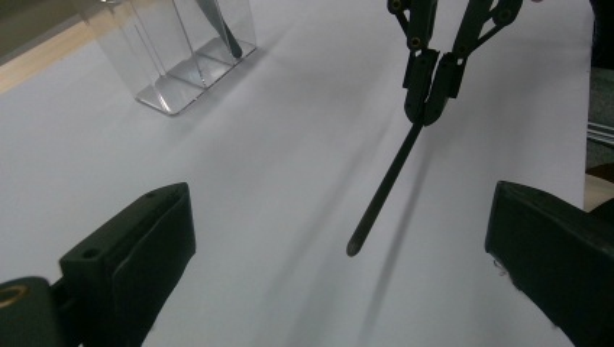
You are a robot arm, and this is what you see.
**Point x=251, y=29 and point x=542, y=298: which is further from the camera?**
point x=251, y=29

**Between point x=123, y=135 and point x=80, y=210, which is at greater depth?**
point x=123, y=135

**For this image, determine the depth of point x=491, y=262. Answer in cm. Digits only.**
18.8

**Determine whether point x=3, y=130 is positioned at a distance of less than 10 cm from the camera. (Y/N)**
N

